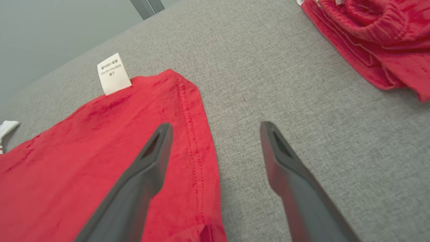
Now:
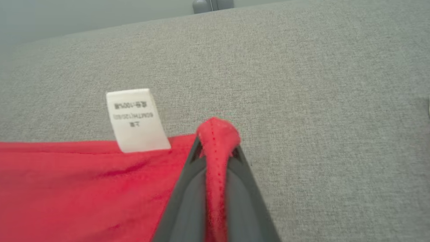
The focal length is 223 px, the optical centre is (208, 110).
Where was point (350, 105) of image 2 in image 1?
[245, 19]
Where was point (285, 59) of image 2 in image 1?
[201, 15]
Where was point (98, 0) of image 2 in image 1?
[67, 51]
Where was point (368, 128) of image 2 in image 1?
[258, 26]
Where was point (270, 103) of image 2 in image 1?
[193, 40]
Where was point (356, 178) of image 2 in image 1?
[254, 53]
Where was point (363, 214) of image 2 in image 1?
[261, 68]
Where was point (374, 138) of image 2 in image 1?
[263, 29]
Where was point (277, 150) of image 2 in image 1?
[202, 61]
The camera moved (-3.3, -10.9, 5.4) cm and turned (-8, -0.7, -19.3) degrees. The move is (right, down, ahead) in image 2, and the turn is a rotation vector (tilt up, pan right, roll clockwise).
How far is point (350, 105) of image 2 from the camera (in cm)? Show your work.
Match in image 1: (245, 19)
Lens distortion: small
With the camera's turn undone = (245, 19) rotated by (8, 0.7, 19.3) degrees = (286, 0)
Parallax in y = 0 − 105 = -105 px
Pixels from centre = 0 − 110 = -110 px
Depth = (focal length × move down − pixels from centre × move ahead) ÷ parallax = (223 × (-10.9) − (-110) × 5.4) ÷ (-105) = (-2430.7 − (-594)) ÷ (-105) = -1836.7 ÷ (-105) = 17.5 cm
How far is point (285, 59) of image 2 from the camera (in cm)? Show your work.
Match in image 1: (201, 15)
Lens distortion: small
With the camera's turn undone = (201, 15) rotated by (8, 0.7, 19.3) degrees = (243, -20)
Parallax in y = -20 − 59 = -79 px
Pixels from centre = -20 − 110 = -130 px
Depth = (focal length × move down − pixels from centre × move ahead) ÷ parallax = (223 × (-10.9) − (-130) × 5.4) ÷ (-79) = (-2430.7 − (-702)) ÷ (-79) = -1728.7 ÷ (-79) = 21.9 cm
